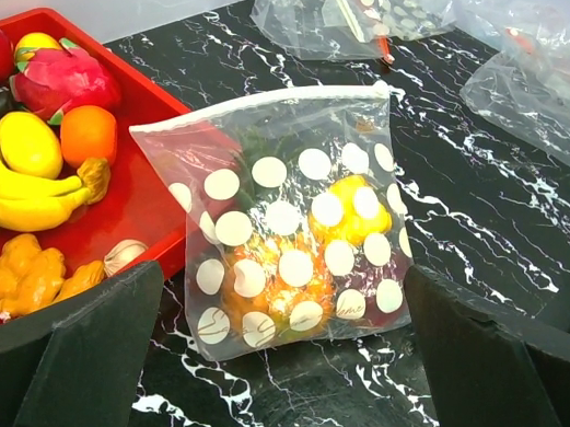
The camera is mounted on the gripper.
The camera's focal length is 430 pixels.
1. Relative to the camera, is the zipper at (x=267, y=95) farther off than the point at (x=553, y=77)? (yes/no)
no
2. How far back from the lens is the pineapple at (x=265, y=279)? Use inches.
roughly 13.0 in
3. If I drew a straight line from the pineapple at (x=265, y=279) to the red tray at (x=139, y=197), how long would it be? Use inches.
roughly 9.3 in
4. What's the camera's distance to the yellow pepper at (x=358, y=208)? Use inches.
roughly 14.8 in
5. How far into the scene is the red tray at (x=139, y=197), counting from the camera? Use inches.
roughly 19.5 in
